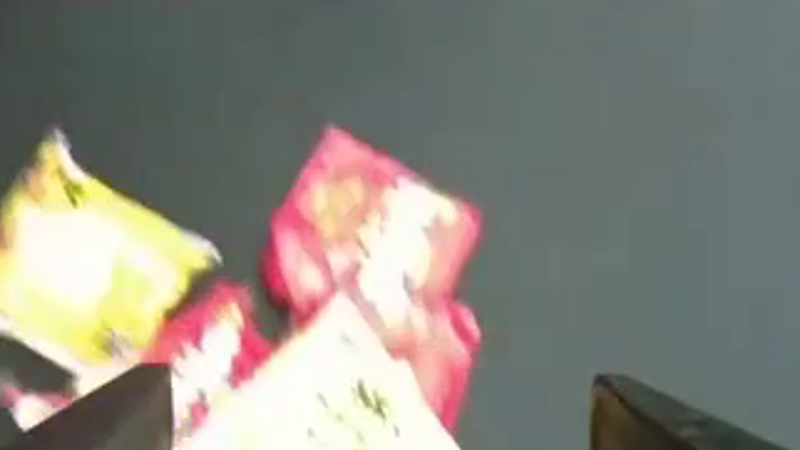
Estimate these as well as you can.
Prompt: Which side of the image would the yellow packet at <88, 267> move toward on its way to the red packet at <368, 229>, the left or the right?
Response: right

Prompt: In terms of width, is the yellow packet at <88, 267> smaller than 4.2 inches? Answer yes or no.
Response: yes

